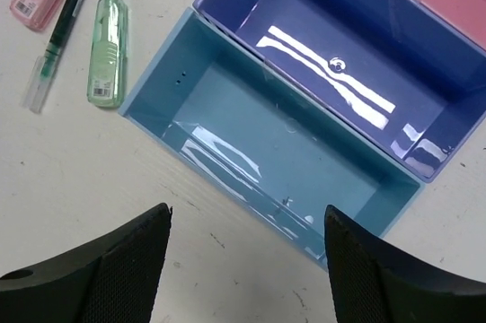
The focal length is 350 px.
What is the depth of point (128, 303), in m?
0.10
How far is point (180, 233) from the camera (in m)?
0.29
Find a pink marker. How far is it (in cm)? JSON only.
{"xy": [38, 1], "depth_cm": 27.0}
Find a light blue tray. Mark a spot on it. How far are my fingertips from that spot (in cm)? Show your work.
Where the fingertips would meet: at (245, 212), depth ≈ 14.9 cm
Light blue tray: at (207, 100), depth ≈ 27.2 cm
Ahead = object depth − fingertip depth = 27.2 − 14.9 = 12.3 cm
Right of the fingertips ≈ -3.5 cm
Down from the fingertips ≈ -7.3 cm
Straight-line distance = √(ahead² + right² + down²) = √(12.3² + (-3.5)² + (-7.3)²) = 14.7 cm
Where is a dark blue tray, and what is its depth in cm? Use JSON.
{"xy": [343, 33], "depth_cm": 25.7}
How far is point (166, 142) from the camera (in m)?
0.22
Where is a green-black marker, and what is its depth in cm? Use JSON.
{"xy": [46, 65], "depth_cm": 27.8}
